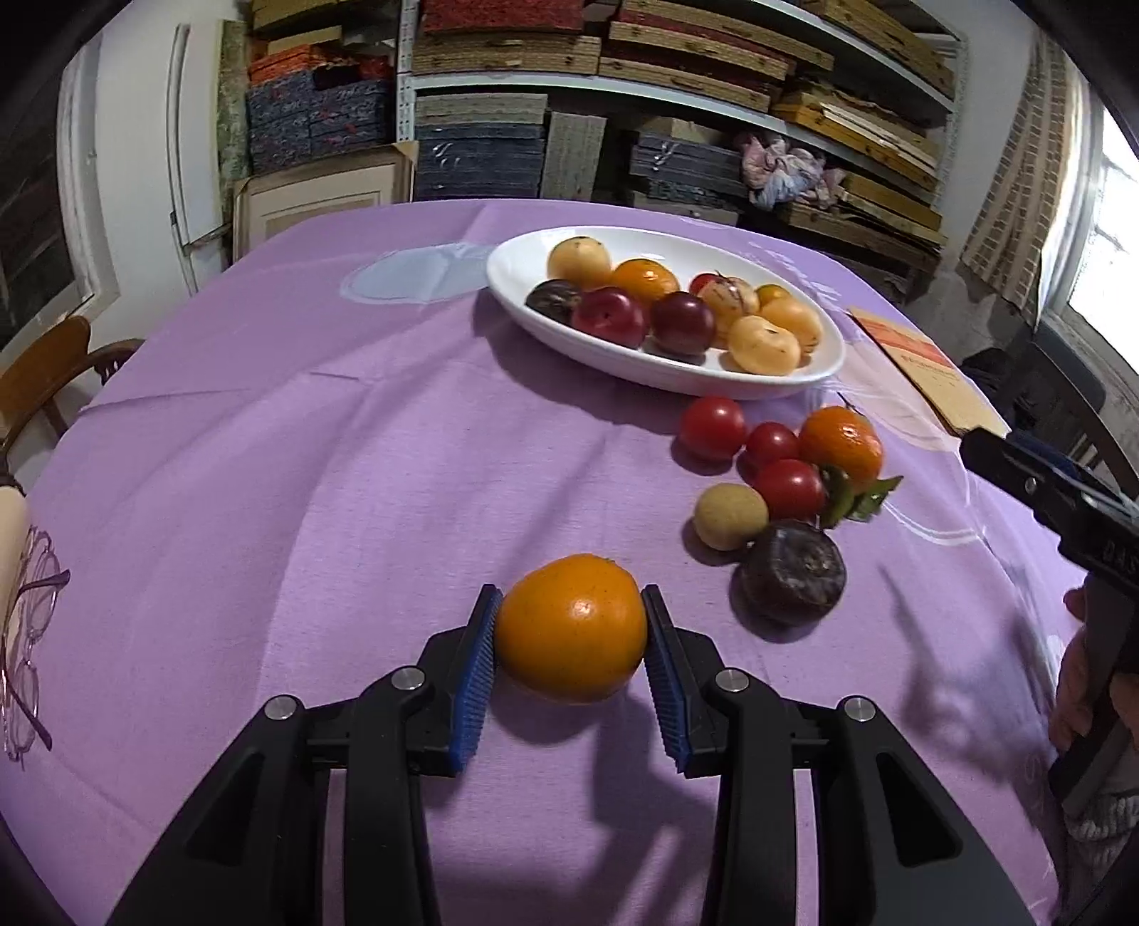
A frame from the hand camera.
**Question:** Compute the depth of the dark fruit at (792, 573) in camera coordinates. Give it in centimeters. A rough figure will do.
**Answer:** 14cm.

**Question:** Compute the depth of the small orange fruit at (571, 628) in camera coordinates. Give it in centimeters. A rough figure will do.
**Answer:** 9cm.

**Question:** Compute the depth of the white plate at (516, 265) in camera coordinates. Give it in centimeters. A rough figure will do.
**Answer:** 29cm.

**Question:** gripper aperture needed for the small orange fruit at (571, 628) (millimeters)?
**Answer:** Around 35mm, I'd say.

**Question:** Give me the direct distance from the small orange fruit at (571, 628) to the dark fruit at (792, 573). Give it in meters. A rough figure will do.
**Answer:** It's about 0.09m.

